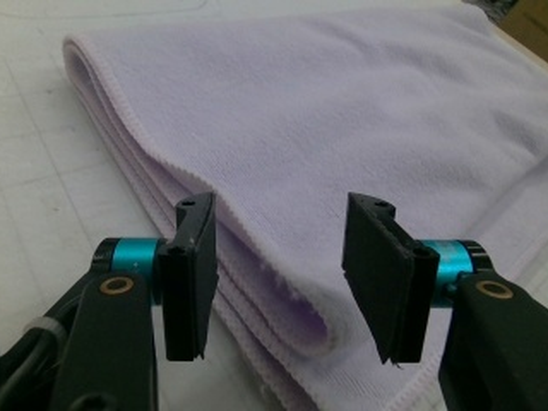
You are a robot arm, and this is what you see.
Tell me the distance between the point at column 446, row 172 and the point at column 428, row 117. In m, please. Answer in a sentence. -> From the point at column 446, row 172 to the point at column 428, row 117 it is 0.047 metres.
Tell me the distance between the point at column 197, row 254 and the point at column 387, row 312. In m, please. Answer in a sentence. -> From the point at column 197, row 254 to the point at column 387, row 312 it is 0.041 metres.
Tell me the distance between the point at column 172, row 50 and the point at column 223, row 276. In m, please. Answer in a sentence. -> From the point at column 172, row 50 to the point at column 223, row 276 it is 0.126 metres.
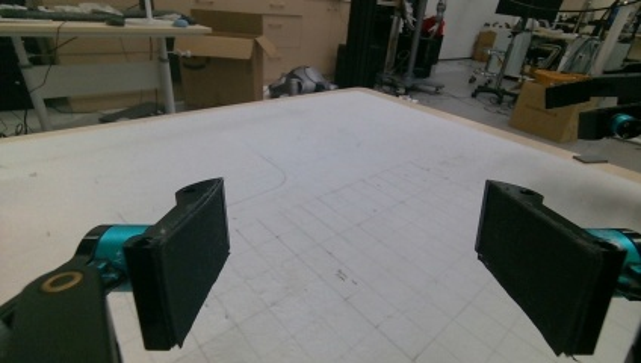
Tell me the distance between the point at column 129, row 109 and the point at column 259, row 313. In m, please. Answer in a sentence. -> From the point at column 129, row 109 to the point at column 259, row 313 it is 2.388 metres.
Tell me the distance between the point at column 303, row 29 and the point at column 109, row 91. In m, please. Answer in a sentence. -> From the point at column 303, row 29 to the point at column 109, row 91 it is 1.816 metres.
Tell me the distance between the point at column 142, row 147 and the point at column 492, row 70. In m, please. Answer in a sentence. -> From the point at column 142, row 147 to the point at column 492, row 70 it is 4.605 metres.
